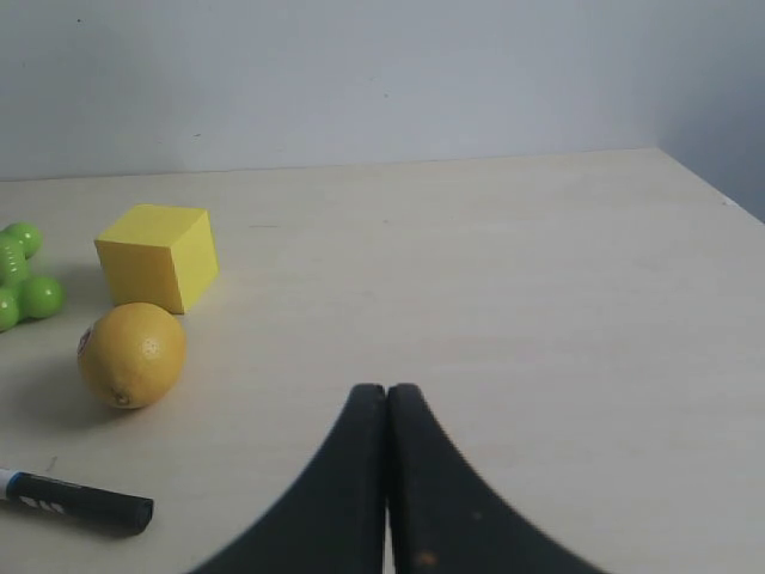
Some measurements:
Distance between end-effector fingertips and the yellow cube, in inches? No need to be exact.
about 13 inches
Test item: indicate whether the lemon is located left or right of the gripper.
left
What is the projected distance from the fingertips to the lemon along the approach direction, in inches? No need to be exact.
about 8 inches
